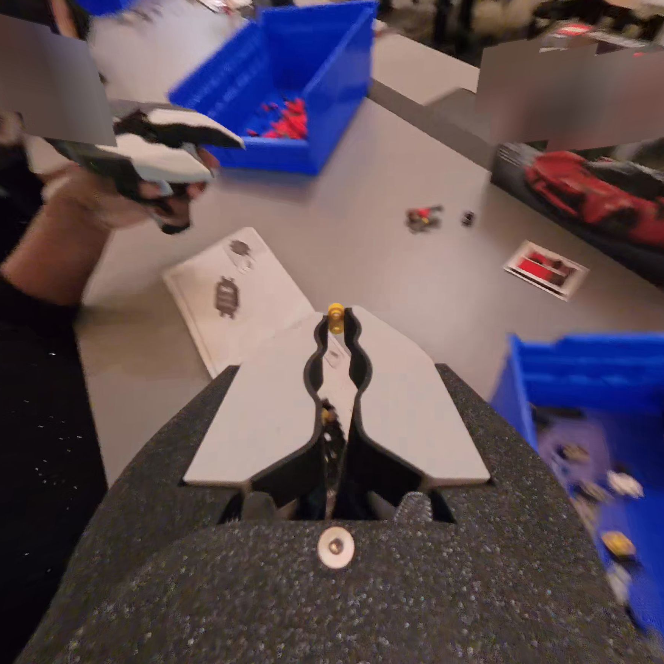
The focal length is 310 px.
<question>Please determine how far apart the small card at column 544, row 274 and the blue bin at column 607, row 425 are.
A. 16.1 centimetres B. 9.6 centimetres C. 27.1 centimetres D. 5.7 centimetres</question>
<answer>A</answer>
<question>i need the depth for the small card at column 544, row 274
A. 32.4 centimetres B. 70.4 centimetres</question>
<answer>A</answer>
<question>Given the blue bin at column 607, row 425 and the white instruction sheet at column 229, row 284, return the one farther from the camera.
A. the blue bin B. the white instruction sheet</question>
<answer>B</answer>
